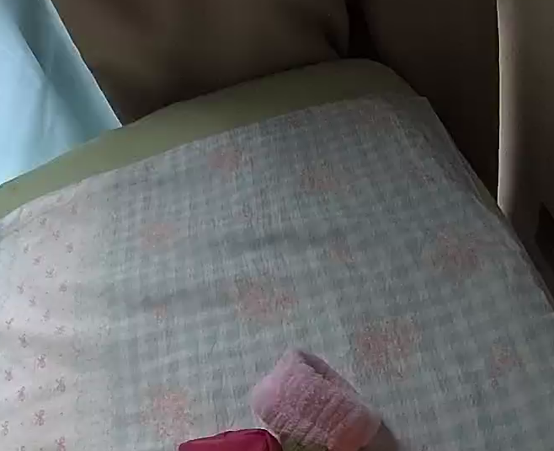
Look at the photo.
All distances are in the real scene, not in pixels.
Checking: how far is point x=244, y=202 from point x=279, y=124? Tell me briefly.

Looks like 12.8 centimetres.

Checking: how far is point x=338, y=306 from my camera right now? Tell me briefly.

Its depth is about 40.2 centimetres.

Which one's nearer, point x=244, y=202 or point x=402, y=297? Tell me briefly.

Going with point x=402, y=297.

